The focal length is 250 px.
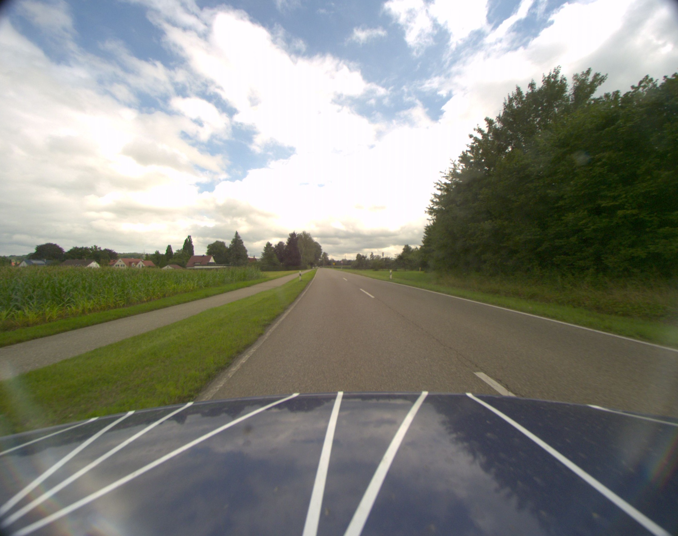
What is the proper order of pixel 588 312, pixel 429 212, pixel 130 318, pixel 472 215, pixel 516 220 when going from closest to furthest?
pixel 588 312
pixel 130 318
pixel 516 220
pixel 472 215
pixel 429 212

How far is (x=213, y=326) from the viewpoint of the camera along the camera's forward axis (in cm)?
749

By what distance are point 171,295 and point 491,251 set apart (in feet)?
62.8

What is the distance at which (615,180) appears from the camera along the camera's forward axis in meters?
7.91

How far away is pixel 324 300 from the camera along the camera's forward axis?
1181 centimetres

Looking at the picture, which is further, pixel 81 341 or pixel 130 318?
pixel 130 318

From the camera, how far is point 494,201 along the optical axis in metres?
12.0

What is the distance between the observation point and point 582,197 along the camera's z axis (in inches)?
327

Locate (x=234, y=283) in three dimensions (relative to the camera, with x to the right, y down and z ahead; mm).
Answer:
(-9827, 1488, 23626)

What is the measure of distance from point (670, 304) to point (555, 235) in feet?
16.2

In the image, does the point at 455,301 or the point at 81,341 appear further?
the point at 455,301

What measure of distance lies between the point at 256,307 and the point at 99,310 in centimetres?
580

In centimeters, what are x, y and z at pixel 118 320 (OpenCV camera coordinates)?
(-772, 186, 884)

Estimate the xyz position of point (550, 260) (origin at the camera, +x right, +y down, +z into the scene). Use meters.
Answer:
(10.03, -0.36, 11.79)

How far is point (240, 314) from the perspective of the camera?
30.4 feet

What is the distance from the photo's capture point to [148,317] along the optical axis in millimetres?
9677

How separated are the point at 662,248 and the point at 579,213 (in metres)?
3.28

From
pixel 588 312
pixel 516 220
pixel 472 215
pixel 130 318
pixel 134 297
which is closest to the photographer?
pixel 588 312

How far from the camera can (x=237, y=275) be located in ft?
81.5

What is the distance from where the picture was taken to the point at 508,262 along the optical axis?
15.0m

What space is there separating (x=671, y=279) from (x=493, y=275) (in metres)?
8.32

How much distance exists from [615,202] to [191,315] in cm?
1541

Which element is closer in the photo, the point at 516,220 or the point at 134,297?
the point at 134,297
